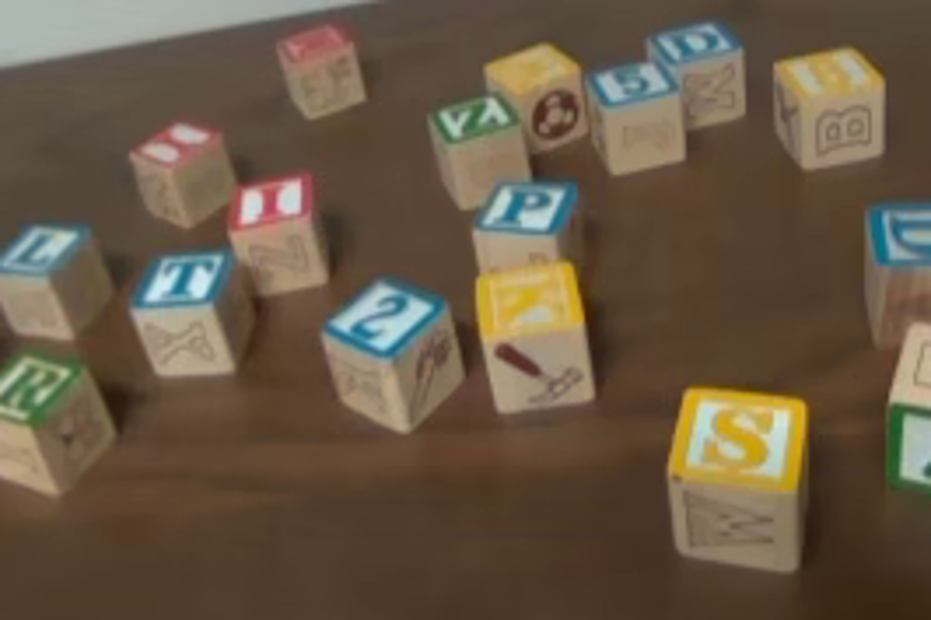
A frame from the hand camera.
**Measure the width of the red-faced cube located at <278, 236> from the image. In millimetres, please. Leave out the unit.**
31

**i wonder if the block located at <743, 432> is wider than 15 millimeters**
yes

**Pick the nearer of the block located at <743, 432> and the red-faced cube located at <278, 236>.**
block

